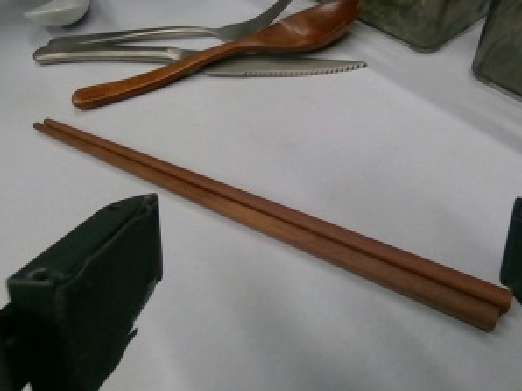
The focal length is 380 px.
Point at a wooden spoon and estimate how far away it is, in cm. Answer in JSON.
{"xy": [303, 32], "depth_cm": 22.8}
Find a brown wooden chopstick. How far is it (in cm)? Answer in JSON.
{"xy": [472, 309], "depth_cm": 12.6}
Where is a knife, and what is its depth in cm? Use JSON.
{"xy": [253, 65], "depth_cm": 23.3}
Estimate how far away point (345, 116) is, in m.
0.198
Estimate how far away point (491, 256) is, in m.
0.141
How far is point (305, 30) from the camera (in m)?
0.228
